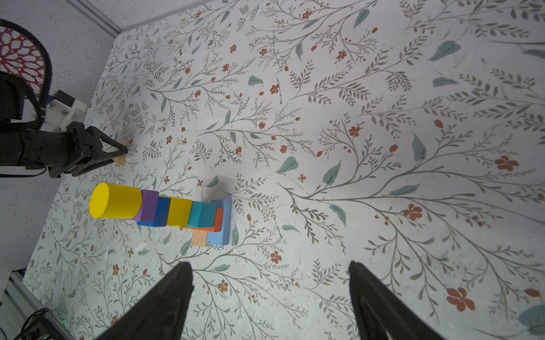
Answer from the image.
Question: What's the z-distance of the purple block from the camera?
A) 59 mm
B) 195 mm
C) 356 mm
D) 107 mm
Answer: B

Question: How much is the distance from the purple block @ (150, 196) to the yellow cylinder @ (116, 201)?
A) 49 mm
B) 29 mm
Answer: B

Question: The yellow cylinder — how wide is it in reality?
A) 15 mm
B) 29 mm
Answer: B

